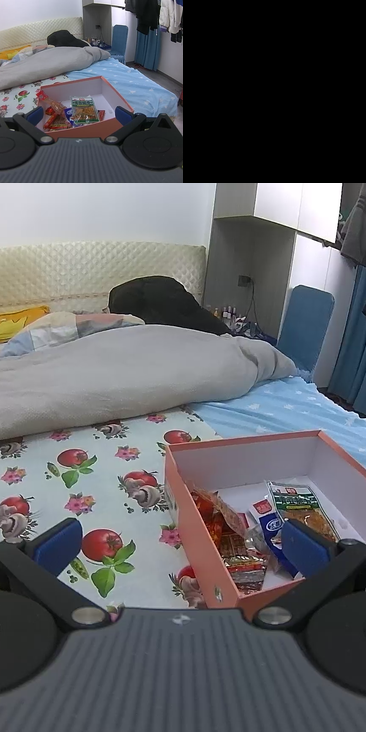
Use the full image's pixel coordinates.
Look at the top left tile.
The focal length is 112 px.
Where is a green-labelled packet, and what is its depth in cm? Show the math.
Location: (85, 109)
Edge pixels: (72, 111), (95, 107)
Apparent span = √((95 - 72)² + (111 - 107)²) = 23 px
Physical span ≈ 9.6 cm
Distance = focal length × physical span / apparent span = 112 × 9.6 / 23 = 46.7 cm
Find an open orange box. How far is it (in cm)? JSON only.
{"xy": [109, 86], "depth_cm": 52.6}
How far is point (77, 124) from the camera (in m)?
0.385
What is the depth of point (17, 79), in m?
0.763
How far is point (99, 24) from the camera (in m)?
2.195
